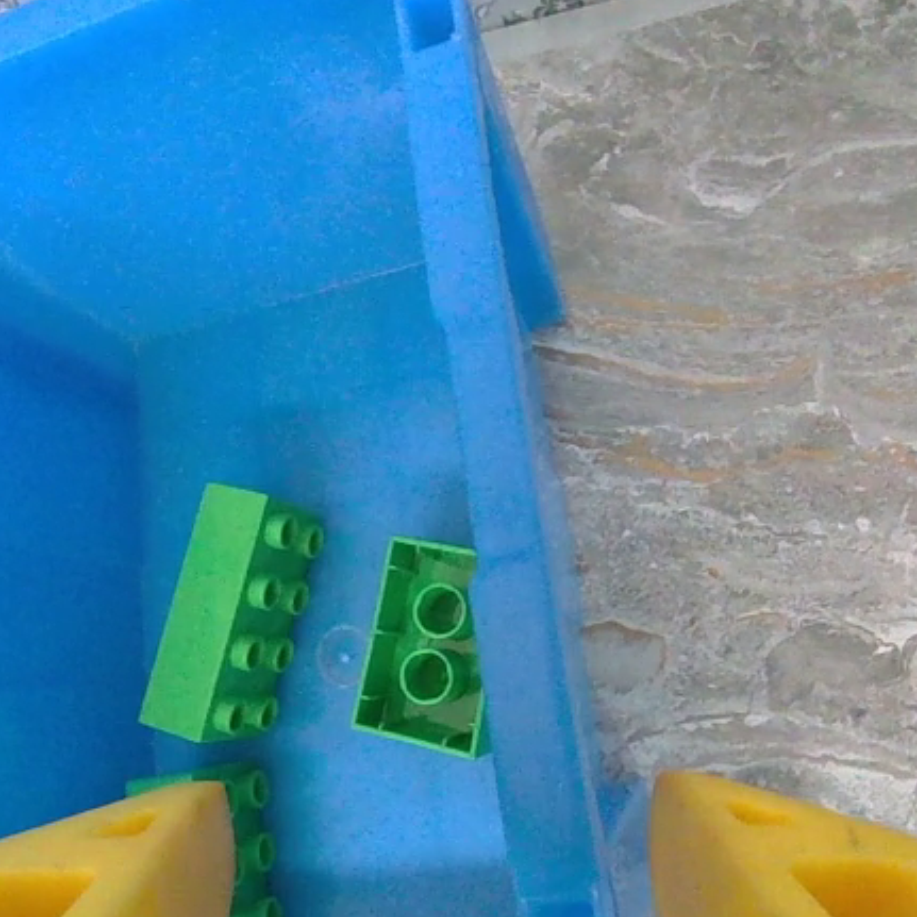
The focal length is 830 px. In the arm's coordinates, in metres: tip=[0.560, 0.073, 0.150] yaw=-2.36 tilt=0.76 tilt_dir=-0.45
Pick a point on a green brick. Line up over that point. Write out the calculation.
Green brick: at (224, 652)
Spot straight below the gripper: (470, 807)
Gap right in the picture ~ -0.084 m
Gap up in the picture ~ 0.029 m
Picture right, in the arm's axes = (cos(yaw), sin(yaw)) = (cos(-2.36), sin(-2.36)) = (-0.710, -0.704)
Picture up, in the arm's axes = (-sin(yaw), cos(yaw)) = (0.704, -0.710)
Move = gap right * picture right + gap up * picture up = -0.084 * (-0.710, -0.704) + 0.029 * (0.704, -0.710) = (0.080, 0.039) m
Target = tip + move = (0.560, 0.073) + (0.080, 0.039) = (0.640, 0.112) m
Distance to move = sqrt(0.080**2 + 0.039**2) = 0.089 m
Already lined up (within 0.02 m)? 0.089 >= 0.02, so no
